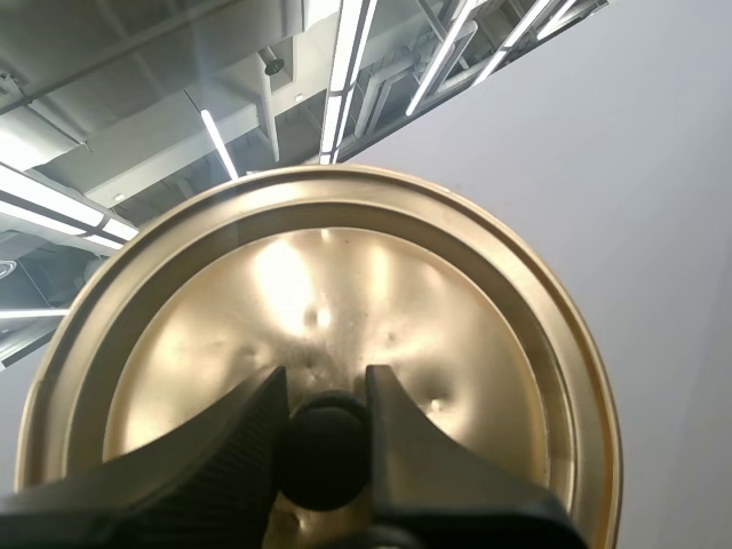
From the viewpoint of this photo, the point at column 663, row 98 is 41.8 cm away.
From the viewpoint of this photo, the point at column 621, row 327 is 36.9 cm away.
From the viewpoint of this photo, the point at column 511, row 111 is 41.5 cm away.
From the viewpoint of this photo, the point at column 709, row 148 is 40.4 cm away.
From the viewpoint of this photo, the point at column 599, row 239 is 40.0 cm away.
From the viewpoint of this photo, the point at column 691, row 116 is 41.2 cm away.
